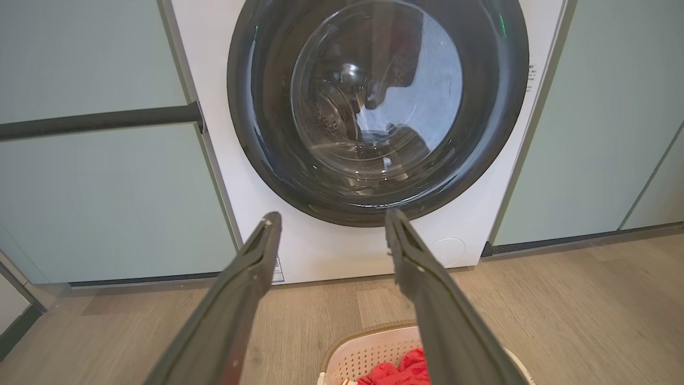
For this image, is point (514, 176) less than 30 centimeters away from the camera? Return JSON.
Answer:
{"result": false}
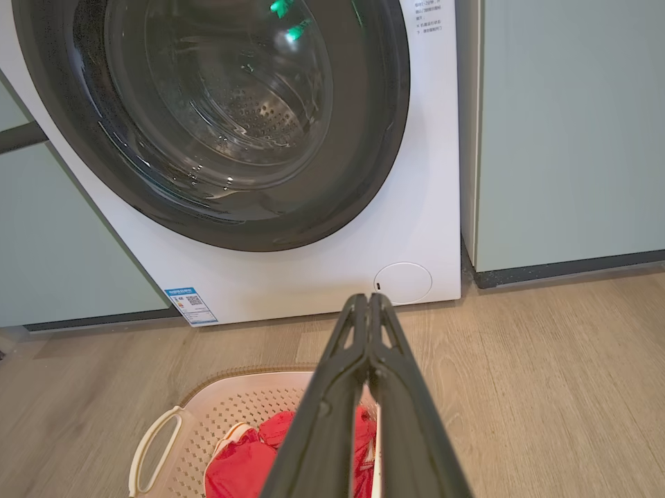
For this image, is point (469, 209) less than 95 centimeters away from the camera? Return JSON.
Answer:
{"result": true}
